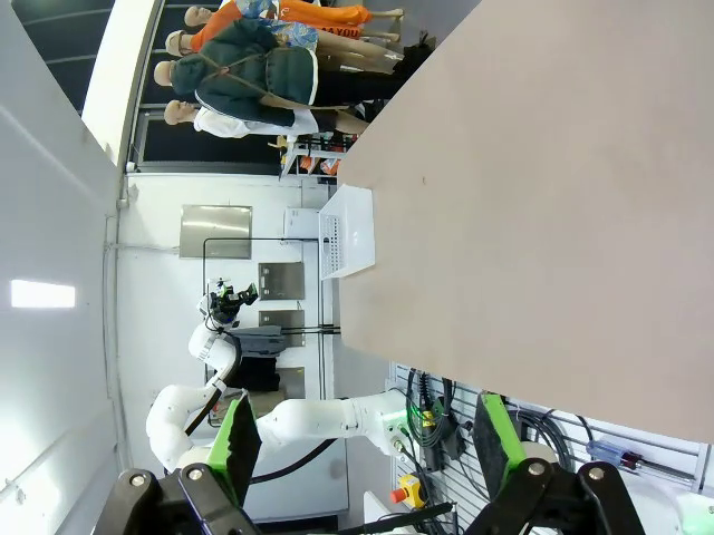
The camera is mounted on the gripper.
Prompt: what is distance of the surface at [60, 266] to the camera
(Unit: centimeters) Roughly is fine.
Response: 240

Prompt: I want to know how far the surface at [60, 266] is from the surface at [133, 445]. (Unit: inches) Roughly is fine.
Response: 87

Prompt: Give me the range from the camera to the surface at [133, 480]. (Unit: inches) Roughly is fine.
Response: 3

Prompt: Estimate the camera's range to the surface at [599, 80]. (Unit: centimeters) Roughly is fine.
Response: 34

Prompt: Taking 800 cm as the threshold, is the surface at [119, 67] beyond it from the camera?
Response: no

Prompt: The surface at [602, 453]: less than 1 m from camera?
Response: yes

